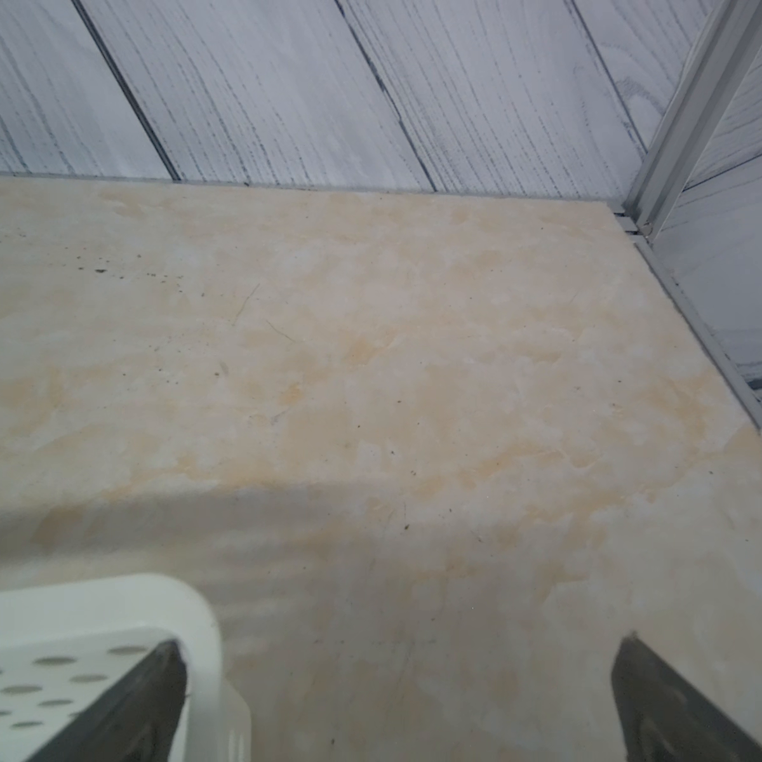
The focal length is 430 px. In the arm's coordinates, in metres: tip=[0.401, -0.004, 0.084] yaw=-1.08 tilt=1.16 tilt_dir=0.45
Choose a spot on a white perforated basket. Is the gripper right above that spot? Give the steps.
White perforated basket: at (62, 614)
Where the gripper would land: (389, 698)
Offset right in the picture ≈ -0.064 m
Offset up in the picture ≈ 0.000 m
Picture right, in the arm's axes = (cos(yaw), sin(yaw)) = (cos(-1.08), sin(-1.08)) = (0.471, -0.882)
Picture up, in the arm's axes = (-sin(yaw), cos(yaw)) = (0.882, 0.471)
Move = offset right · picture right + offset up · picture up = -0.064 · (0.471, -0.882) + 0.000 · (0.882, 0.471) = (-0.030, 0.056) m
Goal = tip + move = (0.401, -0.004) + (-0.030, 0.056) = (0.371, 0.052) m
Length of the move = √((-0.030)² + 0.056²) = 0.064 m
Lined up (within 0.02 m)? 0.064 ≥ 0.02, so no
